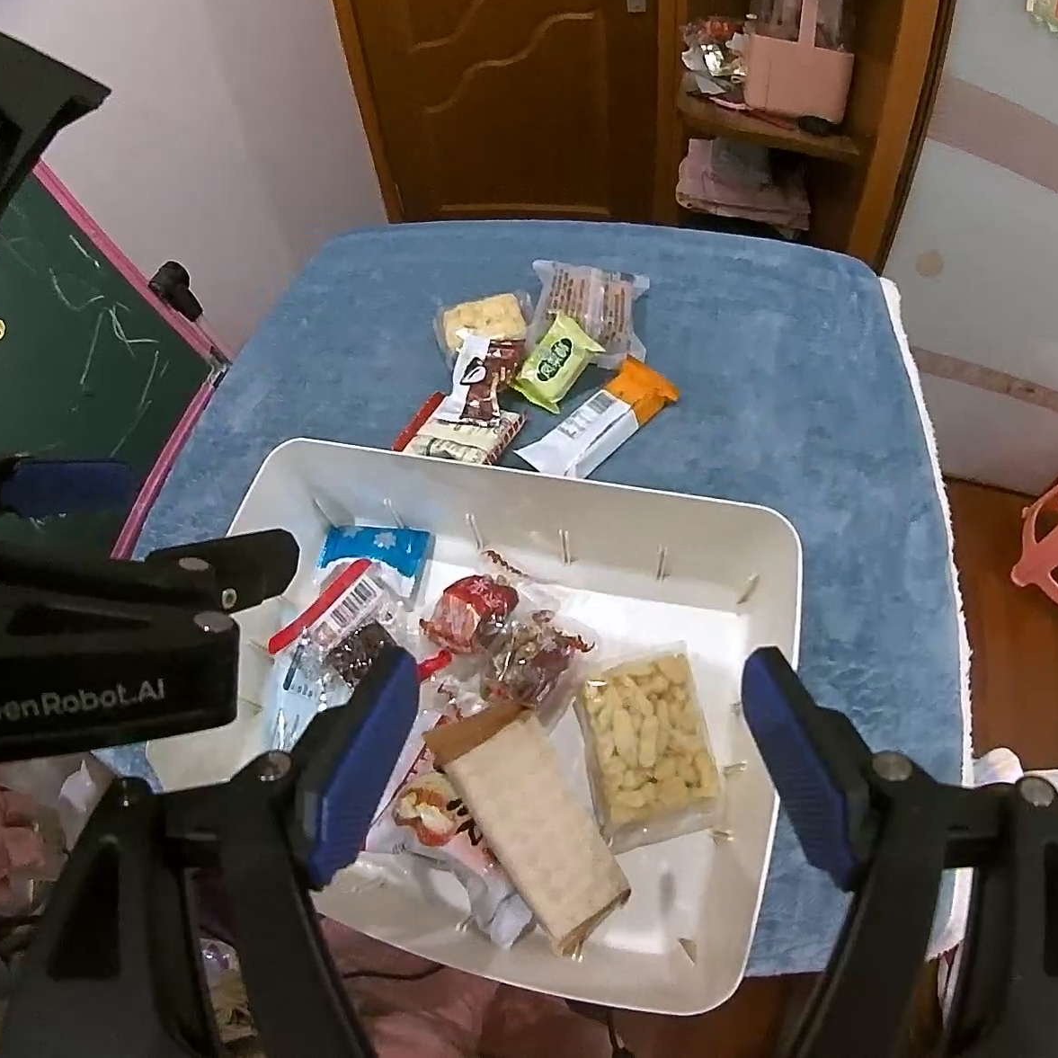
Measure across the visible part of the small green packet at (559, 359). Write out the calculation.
Physical size: about 6.8 cm
Edges: (530, 400), (582, 329)
Size in pixels = sqrt((582 - 530)^2 + (400 - 329)^2) = 88 px
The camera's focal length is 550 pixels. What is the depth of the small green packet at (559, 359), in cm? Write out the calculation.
Distance = focal length * physical size / size in pixels = 550 * 6.8 / 88 = 42.5 cm
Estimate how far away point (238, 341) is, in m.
1.048
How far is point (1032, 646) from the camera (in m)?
0.901
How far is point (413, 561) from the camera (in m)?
0.340
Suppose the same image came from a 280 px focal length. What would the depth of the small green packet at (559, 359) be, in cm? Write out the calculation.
Distance = focal length * physical size / size in pixels = 280 * 6.8 / 88 = 21.6 cm
